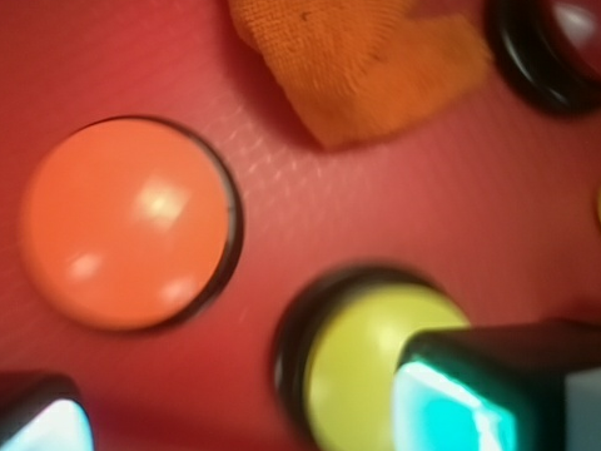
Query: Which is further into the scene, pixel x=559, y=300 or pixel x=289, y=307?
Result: pixel x=559, y=300
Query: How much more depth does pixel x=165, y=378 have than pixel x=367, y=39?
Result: 2.6 centimeters
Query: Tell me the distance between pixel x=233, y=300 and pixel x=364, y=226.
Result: 6.6 centimeters
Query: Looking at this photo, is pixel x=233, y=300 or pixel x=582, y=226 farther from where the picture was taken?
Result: pixel x=582, y=226
